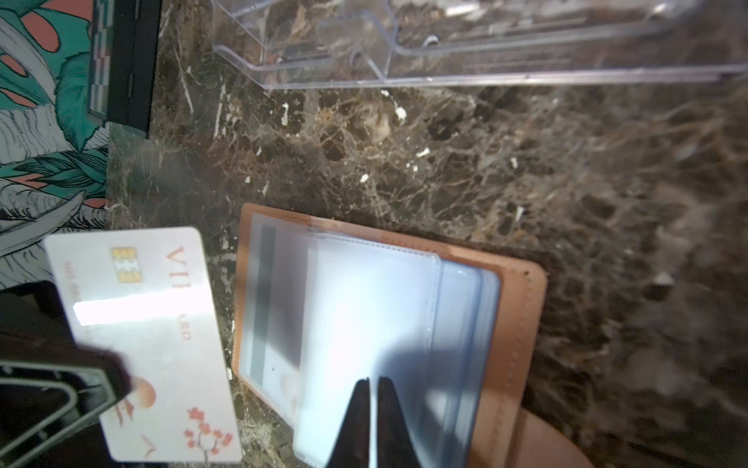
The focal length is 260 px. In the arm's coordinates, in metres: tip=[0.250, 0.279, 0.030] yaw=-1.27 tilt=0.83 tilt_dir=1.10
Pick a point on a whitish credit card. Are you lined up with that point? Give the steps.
Whitish credit card: pixel (154, 324)
Going straight down, the gripper lands at: (394, 376)
Gap right in the picture ≈ -0.056 m
Gap up in the picture ≈ 0.024 m
Picture right, in the arm's axes = (cos(yaw), sin(yaw)) = (cos(-1.27), sin(-1.27)) = (0.296, -0.955)
Picture up, in the arm's axes = (-sin(yaw), cos(yaw)) = (0.955, 0.296)
Move = gap right × picture right + gap up × picture up = -0.056 × (0.296, -0.955) + 0.024 × (0.955, 0.296) = (0.006, 0.061) m
Goal = tip + move = (0.250, 0.279) + (0.006, 0.061) = (0.256, 0.340) m
Length of the move = √(0.006² + 0.061²) = 0.061 m
Lined up (within 0.02 m)? 0.061 ≥ 0.02, so no
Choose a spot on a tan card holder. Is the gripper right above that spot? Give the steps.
Tan card holder: pixel (520, 324)
Going straight down, the gripper lands at: (394, 376)
Gap right in the picture ≈ 0.047 m
Gap up in the picture ≈ 0.026 m
Picture right, in the arm's axes = (cos(yaw), sin(yaw)) = (cos(-1.27), sin(-1.27)) = (0.296, -0.955)
Picture up, in the arm's axes = (-sin(yaw), cos(yaw)) = (0.955, 0.296)
Move = gap right × picture right + gap up × picture up = 0.047 × (0.296, -0.955) + 0.026 × (0.955, 0.296) = (0.039, -0.037) m
Goal = tip + move = (0.250, 0.279) + (0.039, -0.037) = (0.289, 0.242) m
Length of the move = √(0.039² + (-0.037)²) = 0.054 m
Lined up (within 0.02 m)? 0.054 ≥ 0.02, so no
